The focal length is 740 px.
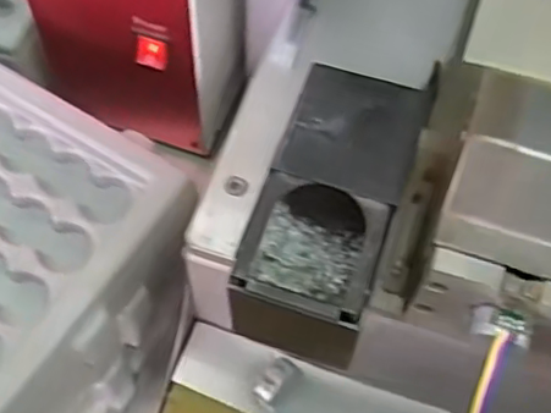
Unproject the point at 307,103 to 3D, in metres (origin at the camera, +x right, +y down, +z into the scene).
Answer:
(0.014, -0.045, 0.322)

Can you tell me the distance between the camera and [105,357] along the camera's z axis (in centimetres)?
41.7

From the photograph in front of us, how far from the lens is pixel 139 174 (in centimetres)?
41.3

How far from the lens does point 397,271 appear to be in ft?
1.155

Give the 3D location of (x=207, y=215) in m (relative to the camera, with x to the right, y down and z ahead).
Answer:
(-0.034, 0.005, 0.361)

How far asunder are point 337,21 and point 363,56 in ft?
0.090

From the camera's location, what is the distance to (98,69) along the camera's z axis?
49.5 cm

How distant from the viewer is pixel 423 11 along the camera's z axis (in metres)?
0.444

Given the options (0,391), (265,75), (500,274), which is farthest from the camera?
(265,75)

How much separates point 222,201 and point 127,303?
0.285 ft

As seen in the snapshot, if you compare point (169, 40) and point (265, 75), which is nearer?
point (265, 75)

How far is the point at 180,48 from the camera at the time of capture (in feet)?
1.494

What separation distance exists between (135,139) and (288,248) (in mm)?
144

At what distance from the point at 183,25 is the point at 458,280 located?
9.31 inches

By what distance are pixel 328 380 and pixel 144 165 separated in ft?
0.531

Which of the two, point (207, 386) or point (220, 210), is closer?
point (220, 210)

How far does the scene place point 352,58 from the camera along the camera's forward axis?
0.424m

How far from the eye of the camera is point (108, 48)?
47.3 cm

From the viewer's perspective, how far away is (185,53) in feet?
1.505

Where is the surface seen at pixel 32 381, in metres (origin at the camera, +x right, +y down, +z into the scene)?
(-0.119, 0.086, 0.358)

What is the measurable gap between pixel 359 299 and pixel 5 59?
357mm

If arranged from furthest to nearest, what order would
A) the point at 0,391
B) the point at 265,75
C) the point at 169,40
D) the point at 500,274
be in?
1. the point at 169,40
2. the point at 265,75
3. the point at 0,391
4. the point at 500,274

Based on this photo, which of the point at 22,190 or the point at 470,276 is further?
the point at 22,190
